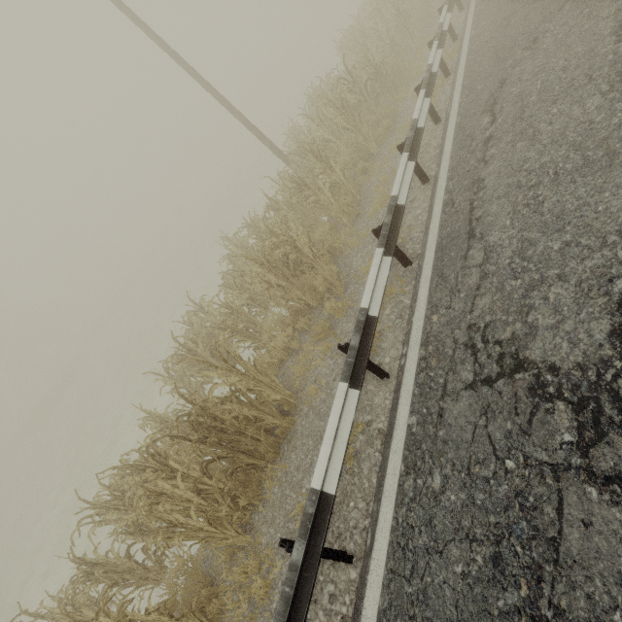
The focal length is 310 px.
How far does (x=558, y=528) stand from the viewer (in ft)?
6.94

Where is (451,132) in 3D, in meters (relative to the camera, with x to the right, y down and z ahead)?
(2.70, -3.43, 5.98)

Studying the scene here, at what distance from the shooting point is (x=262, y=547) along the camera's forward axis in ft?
13.5

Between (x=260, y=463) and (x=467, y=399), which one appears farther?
(x=260, y=463)

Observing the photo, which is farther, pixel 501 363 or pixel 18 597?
pixel 18 597

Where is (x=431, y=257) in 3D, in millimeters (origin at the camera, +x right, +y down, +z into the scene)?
(1761, -785, 4527)

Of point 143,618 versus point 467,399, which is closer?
point 467,399

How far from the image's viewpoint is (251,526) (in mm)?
4480

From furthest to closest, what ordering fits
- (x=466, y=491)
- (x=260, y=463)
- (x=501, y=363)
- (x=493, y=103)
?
1. (x=493, y=103)
2. (x=260, y=463)
3. (x=501, y=363)
4. (x=466, y=491)

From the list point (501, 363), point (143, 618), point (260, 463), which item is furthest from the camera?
point (260, 463)

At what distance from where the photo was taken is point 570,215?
3.25 meters

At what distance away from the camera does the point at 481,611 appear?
2.18 metres

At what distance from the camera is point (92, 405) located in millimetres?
23891

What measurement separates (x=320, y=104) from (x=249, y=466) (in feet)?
29.9

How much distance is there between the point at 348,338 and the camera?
16.9 ft

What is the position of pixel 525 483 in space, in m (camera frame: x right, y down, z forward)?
(1.63, 1.32, 2.37)

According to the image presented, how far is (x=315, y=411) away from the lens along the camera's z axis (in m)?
4.80
